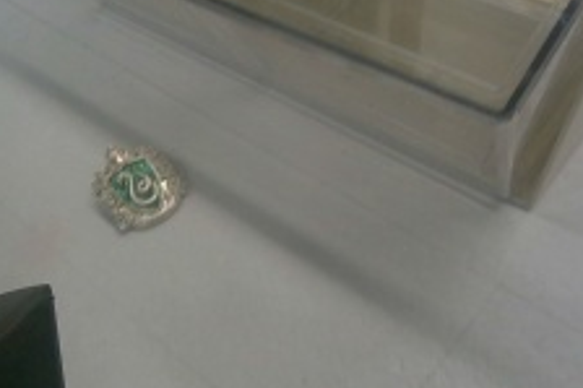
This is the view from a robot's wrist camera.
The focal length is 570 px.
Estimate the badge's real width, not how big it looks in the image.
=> About 1.4 inches, judging by the image.
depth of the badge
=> Its depth is about 9.1 inches.
